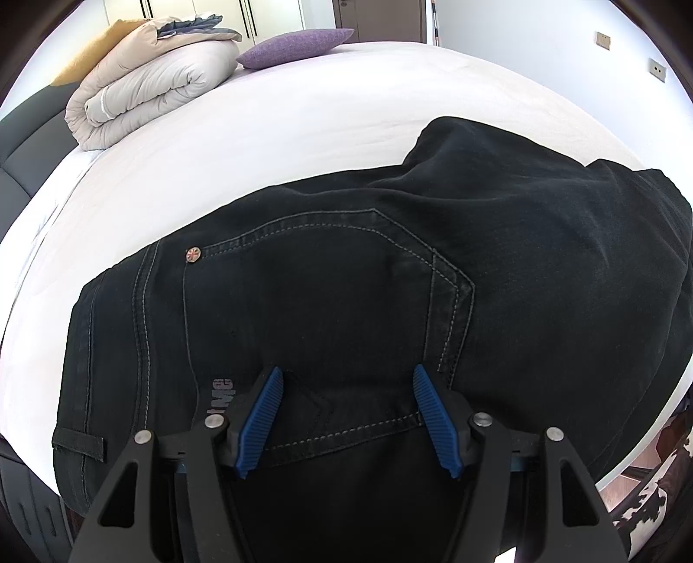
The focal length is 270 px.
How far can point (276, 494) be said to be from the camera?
3.44 inches

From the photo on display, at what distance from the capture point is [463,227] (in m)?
0.126

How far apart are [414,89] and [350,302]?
42.2 centimetres

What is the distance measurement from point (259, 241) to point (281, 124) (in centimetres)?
25.9

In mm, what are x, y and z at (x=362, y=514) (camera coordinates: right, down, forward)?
(7, 85, 80)

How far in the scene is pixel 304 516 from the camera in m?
0.082

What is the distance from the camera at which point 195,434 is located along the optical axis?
66 millimetres

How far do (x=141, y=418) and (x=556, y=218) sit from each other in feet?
0.898

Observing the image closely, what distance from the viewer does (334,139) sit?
25.0cm

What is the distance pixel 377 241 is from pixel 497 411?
0.101m

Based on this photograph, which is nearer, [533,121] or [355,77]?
[533,121]

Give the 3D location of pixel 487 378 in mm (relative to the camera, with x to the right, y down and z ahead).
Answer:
(62, 34, 101)

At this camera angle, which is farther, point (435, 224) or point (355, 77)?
point (355, 77)

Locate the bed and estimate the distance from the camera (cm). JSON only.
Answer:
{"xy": [302, 121], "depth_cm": 29.1}

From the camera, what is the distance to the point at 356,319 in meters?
0.121

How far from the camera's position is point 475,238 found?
12.3 cm

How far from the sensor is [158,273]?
139 mm

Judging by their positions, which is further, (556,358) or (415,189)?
(415,189)
